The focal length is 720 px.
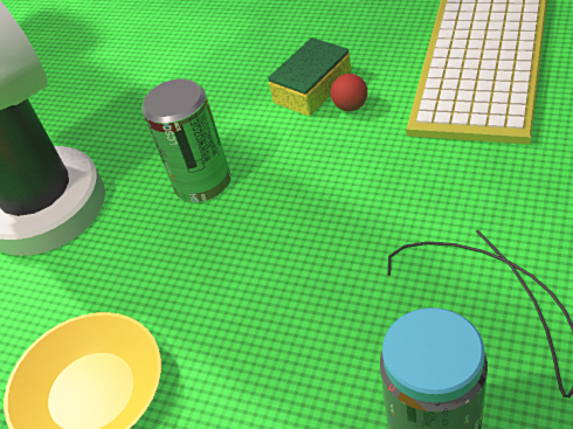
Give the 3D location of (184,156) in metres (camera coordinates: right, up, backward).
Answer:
(-0.104, 0.059, -0.728)

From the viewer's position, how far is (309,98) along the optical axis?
2.732 feet

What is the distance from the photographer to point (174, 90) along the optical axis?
72.2cm

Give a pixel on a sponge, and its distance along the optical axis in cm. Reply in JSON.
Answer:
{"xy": [309, 76], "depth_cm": 83.8}

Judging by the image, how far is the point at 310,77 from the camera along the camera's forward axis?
83.6cm

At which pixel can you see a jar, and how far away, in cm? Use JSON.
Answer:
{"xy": [434, 393], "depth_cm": 43.3}

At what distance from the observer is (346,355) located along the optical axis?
2.052ft

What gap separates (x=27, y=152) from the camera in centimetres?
72.1

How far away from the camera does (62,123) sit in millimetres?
922

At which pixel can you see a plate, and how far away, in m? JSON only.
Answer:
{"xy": [82, 385], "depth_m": 0.645}

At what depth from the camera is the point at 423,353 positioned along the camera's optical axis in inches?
17.74

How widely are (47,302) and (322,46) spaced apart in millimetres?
435

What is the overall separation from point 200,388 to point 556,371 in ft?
0.99

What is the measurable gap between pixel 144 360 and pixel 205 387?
2.43 inches

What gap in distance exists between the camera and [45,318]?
71.0 cm

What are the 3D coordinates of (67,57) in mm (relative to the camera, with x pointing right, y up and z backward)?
(-310, 221, -1023)

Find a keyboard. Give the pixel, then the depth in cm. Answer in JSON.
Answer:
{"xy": [484, 50], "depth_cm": 85.2}
